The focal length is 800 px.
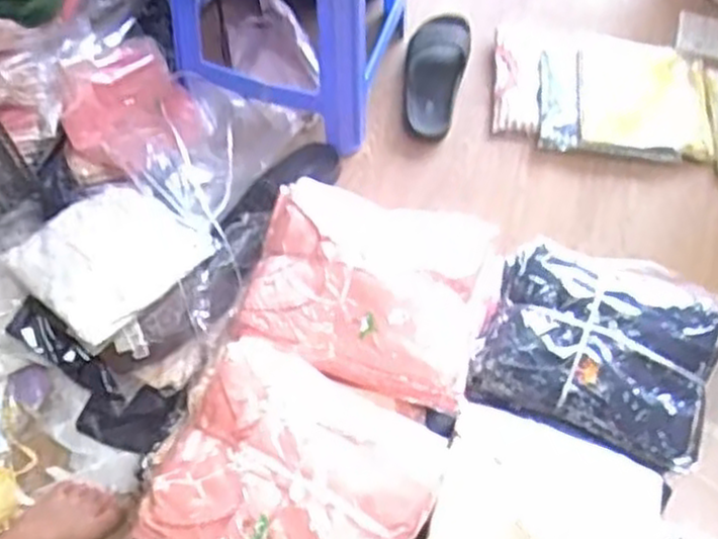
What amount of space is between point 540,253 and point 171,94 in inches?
27.22

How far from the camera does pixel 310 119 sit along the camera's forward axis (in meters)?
1.400

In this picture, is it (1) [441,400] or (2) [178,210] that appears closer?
(1) [441,400]

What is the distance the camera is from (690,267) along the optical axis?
4.465 ft

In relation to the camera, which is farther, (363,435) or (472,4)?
(472,4)

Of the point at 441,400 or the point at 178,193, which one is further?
the point at 178,193

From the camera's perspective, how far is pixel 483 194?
55.45 inches

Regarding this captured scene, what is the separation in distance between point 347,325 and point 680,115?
854 mm

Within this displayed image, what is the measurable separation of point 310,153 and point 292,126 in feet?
0.181

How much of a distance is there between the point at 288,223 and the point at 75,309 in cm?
37.7

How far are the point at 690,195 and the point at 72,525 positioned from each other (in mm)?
1123

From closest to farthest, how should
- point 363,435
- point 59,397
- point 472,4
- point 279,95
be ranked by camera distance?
1. point 363,435
2. point 59,397
3. point 279,95
4. point 472,4

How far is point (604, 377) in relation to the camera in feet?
3.399

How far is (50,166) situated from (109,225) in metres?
0.159

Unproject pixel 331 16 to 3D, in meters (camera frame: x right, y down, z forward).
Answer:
(-0.042, -0.384, 1.209)

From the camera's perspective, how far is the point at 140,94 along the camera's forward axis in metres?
1.389

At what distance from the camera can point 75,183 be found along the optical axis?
4.280 feet

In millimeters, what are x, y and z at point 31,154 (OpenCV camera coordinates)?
(-519, -183, 1261)

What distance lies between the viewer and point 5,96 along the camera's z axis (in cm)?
115.8

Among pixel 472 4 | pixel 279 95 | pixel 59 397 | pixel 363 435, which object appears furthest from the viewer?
pixel 472 4

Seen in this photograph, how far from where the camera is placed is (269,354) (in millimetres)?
913

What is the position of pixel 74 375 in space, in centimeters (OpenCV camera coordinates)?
(-42.7, 15.9, 119.5)

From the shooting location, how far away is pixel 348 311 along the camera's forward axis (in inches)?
37.62
